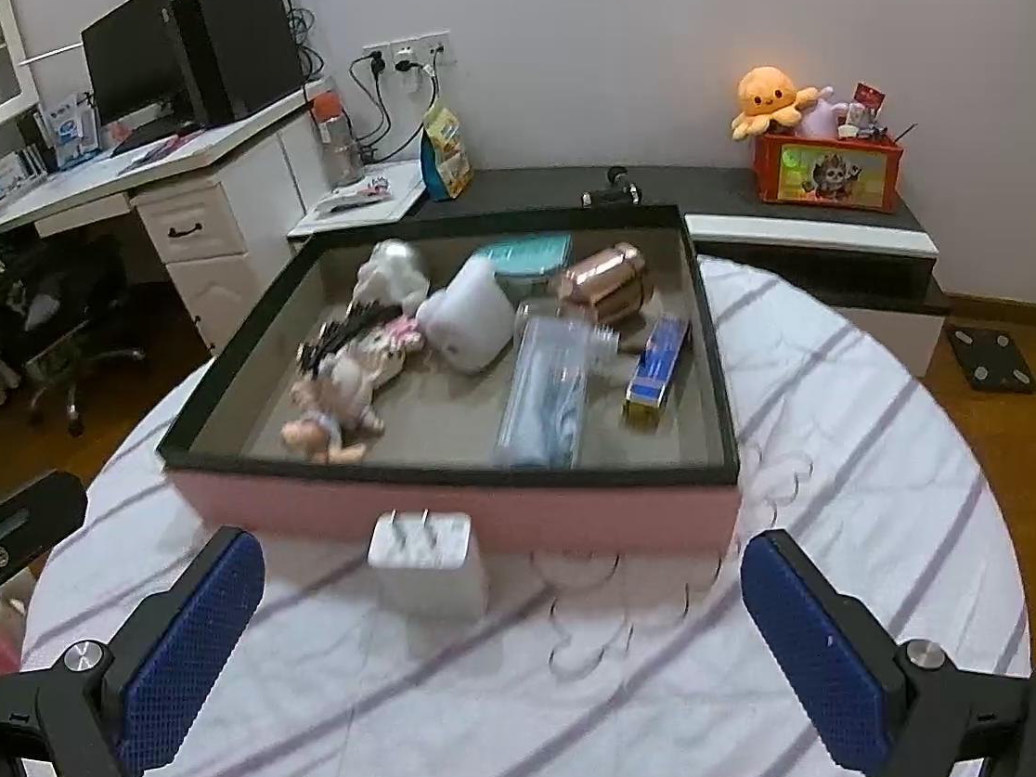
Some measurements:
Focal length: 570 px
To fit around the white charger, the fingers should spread 0.045 m.
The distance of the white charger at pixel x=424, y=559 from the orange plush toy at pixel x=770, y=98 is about 1.182 m.
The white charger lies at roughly 0.208 m from the camera.
